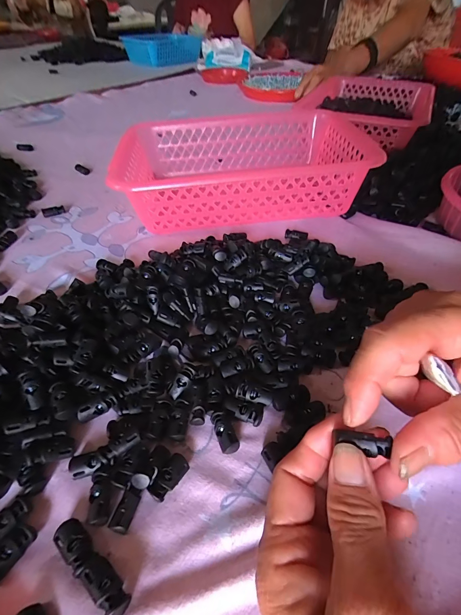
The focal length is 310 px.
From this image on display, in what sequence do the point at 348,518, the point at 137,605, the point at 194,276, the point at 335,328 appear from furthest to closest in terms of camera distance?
the point at 194,276 → the point at 335,328 → the point at 137,605 → the point at 348,518

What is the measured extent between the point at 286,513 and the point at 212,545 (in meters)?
0.056

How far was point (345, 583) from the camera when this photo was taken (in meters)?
0.114

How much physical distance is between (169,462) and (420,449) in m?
0.141

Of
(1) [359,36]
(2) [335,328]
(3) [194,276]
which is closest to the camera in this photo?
(2) [335,328]

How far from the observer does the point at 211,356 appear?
25.7 centimetres

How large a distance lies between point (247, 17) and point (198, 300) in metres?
1.465

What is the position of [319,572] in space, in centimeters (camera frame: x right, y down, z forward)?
(3.7, 11.1, 13.0)

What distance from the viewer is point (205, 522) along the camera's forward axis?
0.182 m

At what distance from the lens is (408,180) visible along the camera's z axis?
42.9 centimetres

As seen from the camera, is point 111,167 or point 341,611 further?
point 111,167

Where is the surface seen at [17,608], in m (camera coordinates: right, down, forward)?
(-0.106, 0.150, 0.155)

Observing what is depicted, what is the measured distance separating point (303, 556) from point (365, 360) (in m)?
0.090

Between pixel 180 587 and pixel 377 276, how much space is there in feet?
0.968

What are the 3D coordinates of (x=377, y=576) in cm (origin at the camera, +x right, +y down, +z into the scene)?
(5.4, 9.8, 11.4)

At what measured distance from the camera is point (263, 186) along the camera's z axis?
1.116 feet

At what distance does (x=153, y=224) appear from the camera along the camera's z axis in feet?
1.214

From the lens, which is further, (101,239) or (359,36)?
(359,36)

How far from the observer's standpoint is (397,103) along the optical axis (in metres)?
0.646

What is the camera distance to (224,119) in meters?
0.452

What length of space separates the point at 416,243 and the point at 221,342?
261 mm

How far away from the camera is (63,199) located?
0.443 metres

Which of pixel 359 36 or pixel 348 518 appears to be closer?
pixel 348 518
